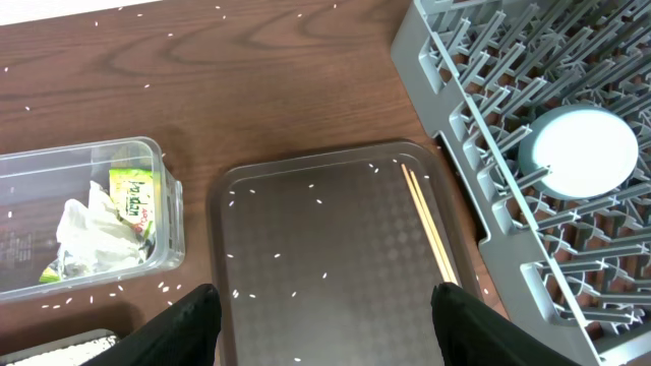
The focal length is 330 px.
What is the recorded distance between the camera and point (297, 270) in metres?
0.389

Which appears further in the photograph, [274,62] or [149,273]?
[274,62]

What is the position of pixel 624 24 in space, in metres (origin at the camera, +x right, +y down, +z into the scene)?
(0.462, -0.247, 0.511)

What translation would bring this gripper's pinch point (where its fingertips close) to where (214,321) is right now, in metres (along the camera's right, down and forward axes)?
(-0.030, 0.004, -0.005)

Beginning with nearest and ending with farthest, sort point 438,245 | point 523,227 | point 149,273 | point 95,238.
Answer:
point 95,238 < point 523,227 < point 149,273 < point 438,245

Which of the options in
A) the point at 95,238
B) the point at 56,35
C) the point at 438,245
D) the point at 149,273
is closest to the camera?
the point at 95,238

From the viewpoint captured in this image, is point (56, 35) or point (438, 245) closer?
point (438, 245)

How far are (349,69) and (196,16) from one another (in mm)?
246

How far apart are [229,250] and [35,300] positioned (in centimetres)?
21.3

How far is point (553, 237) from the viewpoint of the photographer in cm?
40.8

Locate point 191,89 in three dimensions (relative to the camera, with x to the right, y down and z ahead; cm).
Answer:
(-19.0, -13.0, 45.8)

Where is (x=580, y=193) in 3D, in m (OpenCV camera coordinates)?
(0.285, 0.012, 0.369)

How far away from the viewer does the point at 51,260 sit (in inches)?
14.55

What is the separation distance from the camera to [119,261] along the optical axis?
314mm

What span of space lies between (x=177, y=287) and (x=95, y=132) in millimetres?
233

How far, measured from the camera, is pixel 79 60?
458 millimetres

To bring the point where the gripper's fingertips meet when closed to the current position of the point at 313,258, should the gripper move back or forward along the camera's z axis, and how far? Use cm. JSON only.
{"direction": "forward", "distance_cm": 30.0}

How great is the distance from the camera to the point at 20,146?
413mm

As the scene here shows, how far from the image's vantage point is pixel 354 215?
41.7cm

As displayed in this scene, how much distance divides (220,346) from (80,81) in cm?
39.7

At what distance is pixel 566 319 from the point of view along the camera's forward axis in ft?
1.060

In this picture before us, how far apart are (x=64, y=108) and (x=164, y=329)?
19.80 inches

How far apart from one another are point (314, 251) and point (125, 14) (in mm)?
449

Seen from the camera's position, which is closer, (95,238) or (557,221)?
(95,238)

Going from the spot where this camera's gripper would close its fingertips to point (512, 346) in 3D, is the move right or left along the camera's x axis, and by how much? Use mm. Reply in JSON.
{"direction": "right", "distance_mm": 35}

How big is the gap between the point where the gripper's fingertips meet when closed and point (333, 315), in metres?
0.305

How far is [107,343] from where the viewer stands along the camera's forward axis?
1.138 feet
